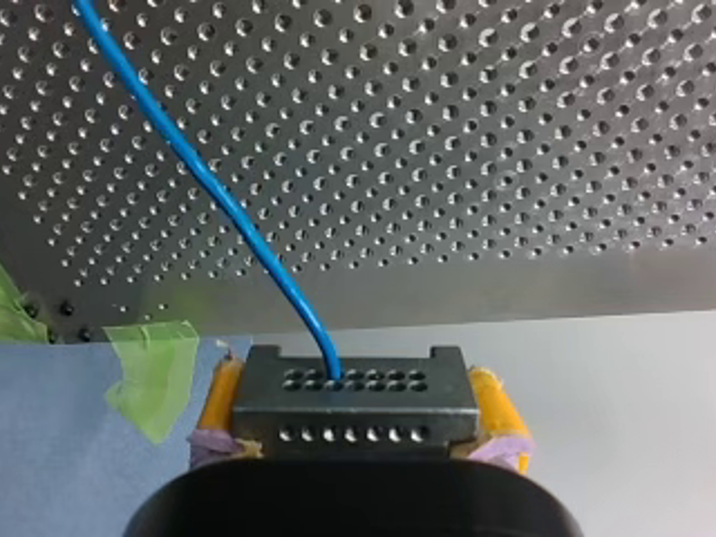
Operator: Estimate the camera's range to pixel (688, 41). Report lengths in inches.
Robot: roughly 13.3 inches
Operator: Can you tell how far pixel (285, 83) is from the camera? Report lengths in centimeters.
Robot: roughly 36.4 centimeters
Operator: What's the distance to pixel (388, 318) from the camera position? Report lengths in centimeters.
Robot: roughly 49.6 centimeters
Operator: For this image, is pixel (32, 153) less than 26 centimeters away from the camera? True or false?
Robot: false
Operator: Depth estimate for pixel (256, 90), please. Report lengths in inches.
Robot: roughly 14.5 inches
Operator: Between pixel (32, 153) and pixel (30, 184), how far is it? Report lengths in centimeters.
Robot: roughly 2.7 centimeters
